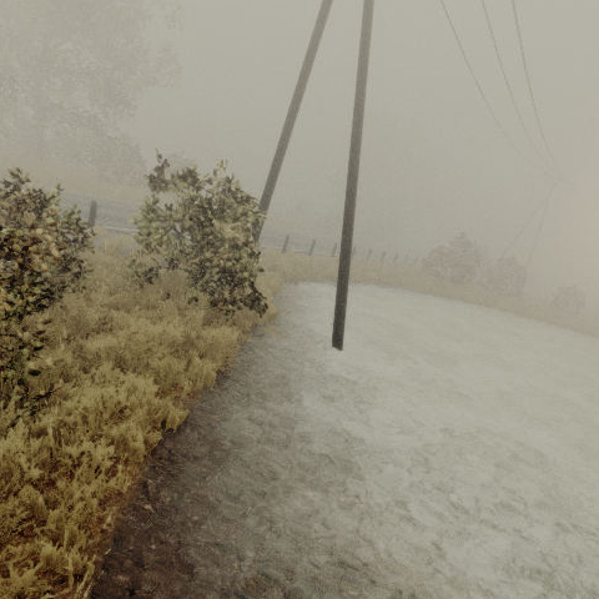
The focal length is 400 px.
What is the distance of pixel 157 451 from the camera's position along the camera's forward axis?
4.33 m

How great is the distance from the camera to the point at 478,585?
162 inches

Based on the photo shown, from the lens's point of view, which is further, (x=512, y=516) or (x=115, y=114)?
(x=115, y=114)

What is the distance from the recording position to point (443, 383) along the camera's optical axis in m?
10.0

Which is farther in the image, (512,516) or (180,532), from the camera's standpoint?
(512,516)

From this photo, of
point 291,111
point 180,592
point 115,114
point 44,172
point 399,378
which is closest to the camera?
point 180,592

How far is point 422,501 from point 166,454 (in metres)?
3.31

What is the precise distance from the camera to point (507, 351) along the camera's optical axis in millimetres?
16199

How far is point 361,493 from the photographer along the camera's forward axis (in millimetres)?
4883

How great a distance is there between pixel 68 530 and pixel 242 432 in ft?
8.42

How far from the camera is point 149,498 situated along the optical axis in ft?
12.1

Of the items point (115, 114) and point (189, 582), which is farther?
point (115, 114)

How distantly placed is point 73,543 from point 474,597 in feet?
12.5

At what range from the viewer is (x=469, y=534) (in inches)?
191

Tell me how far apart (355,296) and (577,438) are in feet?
30.6

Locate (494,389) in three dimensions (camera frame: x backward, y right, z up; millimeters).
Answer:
(-10905, 5176, -2441)

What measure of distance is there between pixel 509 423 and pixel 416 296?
13869 millimetres

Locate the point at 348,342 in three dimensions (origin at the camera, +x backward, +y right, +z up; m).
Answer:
(-10.65, 1.28, -1.17)

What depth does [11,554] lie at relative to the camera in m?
2.77

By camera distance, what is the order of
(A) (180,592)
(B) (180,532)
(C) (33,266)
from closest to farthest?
(A) (180,592), (C) (33,266), (B) (180,532)

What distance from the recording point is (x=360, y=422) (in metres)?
6.64
